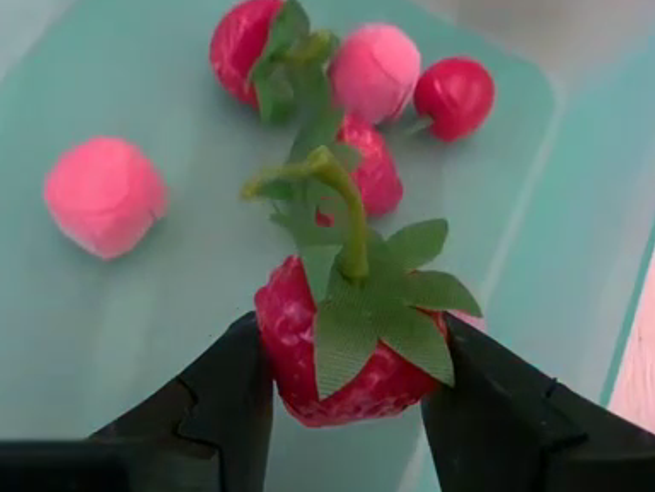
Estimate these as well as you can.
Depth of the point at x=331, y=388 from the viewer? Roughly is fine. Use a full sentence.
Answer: The point at x=331, y=388 has a depth from the camera of 8 cm.
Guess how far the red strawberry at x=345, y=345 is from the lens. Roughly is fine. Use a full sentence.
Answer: The distance between the camera and the red strawberry at x=345, y=345 comes out to 8 cm.
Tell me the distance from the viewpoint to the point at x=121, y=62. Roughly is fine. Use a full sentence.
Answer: The distance between the camera and the point at x=121, y=62 comes out to 18 cm.
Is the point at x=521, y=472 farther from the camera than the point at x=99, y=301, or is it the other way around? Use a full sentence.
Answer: Of the point at x=521, y=472 and the point at x=99, y=301, the one farther from the camera is the point at x=99, y=301.
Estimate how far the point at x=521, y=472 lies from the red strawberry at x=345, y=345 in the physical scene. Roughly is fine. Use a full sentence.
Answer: As the crow flies, the red strawberry at x=345, y=345 to the point at x=521, y=472 is 3 cm.
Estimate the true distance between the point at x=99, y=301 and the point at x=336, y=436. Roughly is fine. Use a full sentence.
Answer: Measured point to point, the point at x=99, y=301 and the point at x=336, y=436 are 8 cm apart.
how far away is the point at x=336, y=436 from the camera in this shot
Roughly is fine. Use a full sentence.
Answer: The point at x=336, y=436 has a depth from the camera of 16 cm.
